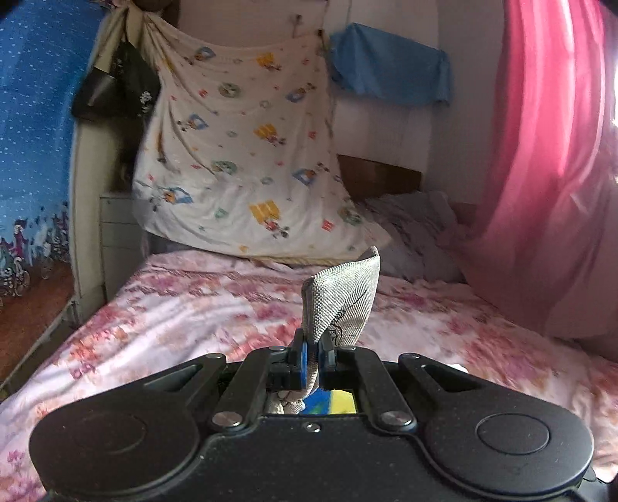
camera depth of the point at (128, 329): 56.4 cm
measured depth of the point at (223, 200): 110.9 cm
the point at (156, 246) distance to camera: 103.0 cm
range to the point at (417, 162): 186.1 cm
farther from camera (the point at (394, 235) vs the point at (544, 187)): the point at (394, 235)
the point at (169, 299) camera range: 75.4 cm
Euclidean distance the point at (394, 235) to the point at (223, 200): 75.7 cm
